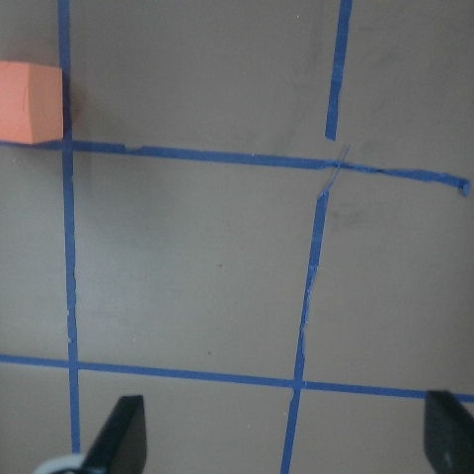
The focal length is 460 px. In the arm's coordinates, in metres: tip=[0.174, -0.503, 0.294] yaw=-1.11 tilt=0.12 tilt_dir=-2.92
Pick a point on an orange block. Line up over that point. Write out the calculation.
Orange block: at (10, 98)
Spot straight below the gripper: (270, 231)
Error right in the image ≈ -0.206 m
Error up in the image ≈ 0.126 m
Image right, in the arm's axes = (cos(yaw), sin(yaw)) = (cos(-1.11), sin(-1.11)) = (0.445, -0.896)
Image up, in the arm's axes = (-sin(yaw), cos(yaw)) = (0.896, 0.445)
Move = error right × image right + error up × image up = -0.206 × (0.445, -0.896) + 0.126 × (0.896, 0.445) = (0.021, 0.241) m
Target = tip + move = (0.174, -0.503) + (0.021, 0.241) = (0.195, -0.262) m
Length of the move = √(0.021² + 0.241²) = 0.242 m
Already lined up (within 0.02 m)? 0.242 ≥ 0.02, so no
